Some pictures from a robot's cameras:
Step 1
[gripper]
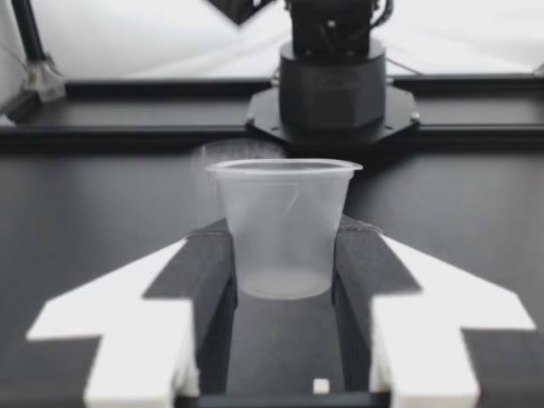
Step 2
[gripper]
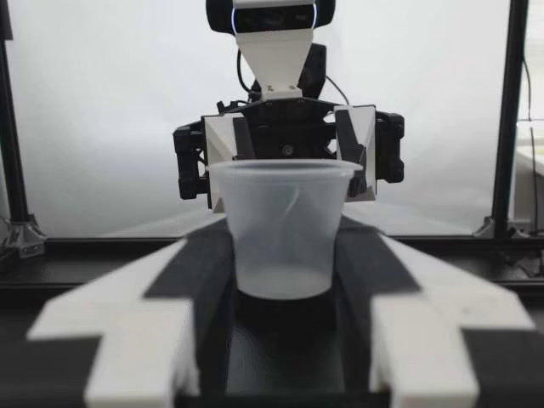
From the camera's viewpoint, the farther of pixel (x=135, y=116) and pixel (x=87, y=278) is pixel (x=135, y=116).
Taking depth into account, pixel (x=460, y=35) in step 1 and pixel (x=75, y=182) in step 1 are 590 millimeters apart.
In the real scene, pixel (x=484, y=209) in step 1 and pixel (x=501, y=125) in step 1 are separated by 157 millimeters, point to point.
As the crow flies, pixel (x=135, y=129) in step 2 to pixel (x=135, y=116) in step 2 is 23 millimeters.
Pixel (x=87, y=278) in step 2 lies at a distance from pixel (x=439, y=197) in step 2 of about 563 millimeters.
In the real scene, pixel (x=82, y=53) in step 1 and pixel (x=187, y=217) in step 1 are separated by 497 millimeters, point to point.
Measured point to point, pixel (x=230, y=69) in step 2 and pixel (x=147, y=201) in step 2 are 268 millimeters apart.
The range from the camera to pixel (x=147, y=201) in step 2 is 934 millimeters.
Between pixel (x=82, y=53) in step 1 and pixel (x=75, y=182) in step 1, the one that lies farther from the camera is pixel (x=82, y=53) in step 1.
